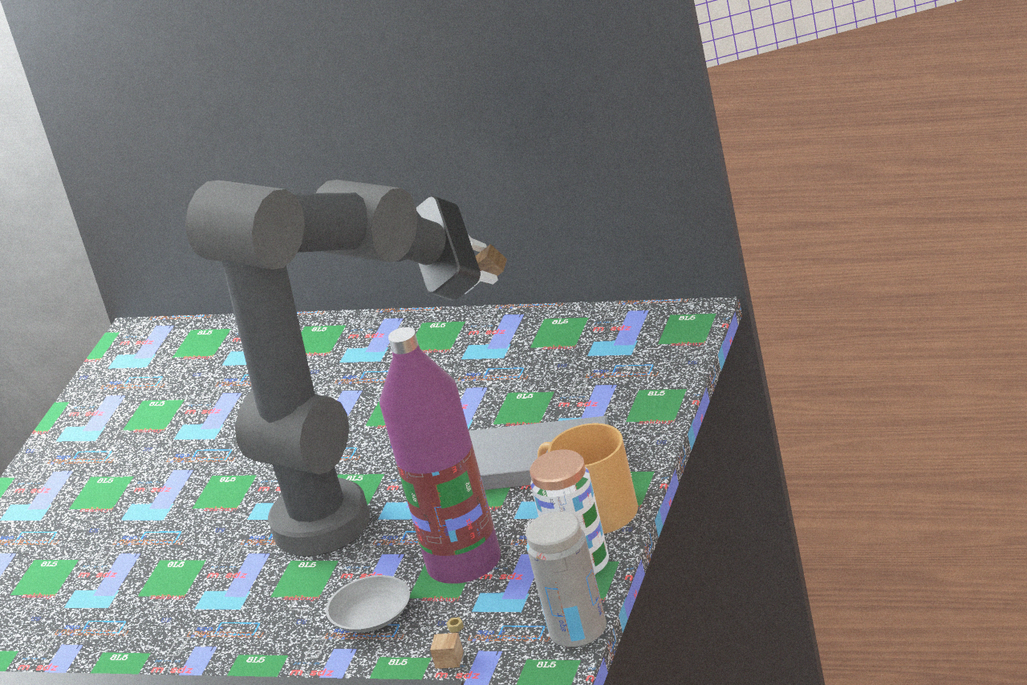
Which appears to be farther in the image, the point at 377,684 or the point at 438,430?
the point at 438,430

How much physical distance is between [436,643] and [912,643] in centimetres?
143.0

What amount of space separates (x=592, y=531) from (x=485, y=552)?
0.459ft

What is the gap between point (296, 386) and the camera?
9.765 ft

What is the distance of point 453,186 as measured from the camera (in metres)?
3.384

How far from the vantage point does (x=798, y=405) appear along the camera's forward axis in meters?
4.687

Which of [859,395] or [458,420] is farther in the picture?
[859,395]

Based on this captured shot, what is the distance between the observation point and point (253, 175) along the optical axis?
3.464 m

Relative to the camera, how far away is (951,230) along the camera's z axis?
5.095 meters

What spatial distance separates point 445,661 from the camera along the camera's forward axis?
2.819m

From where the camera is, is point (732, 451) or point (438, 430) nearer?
point (438, 430)

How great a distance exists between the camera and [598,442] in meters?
3.008

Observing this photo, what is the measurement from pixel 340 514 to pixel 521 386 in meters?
0.344

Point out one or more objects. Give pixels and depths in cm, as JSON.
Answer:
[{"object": "block", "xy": [491, 261], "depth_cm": 329.5}, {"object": "nut", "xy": [455, 625], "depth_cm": 287.2}]

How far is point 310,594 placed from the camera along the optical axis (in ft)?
9.827

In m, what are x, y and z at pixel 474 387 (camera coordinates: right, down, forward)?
(-0.050, 0.058, 3.305)

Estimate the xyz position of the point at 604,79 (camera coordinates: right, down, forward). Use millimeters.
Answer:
(114, -328, 3232)

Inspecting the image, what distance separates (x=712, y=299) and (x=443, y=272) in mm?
379
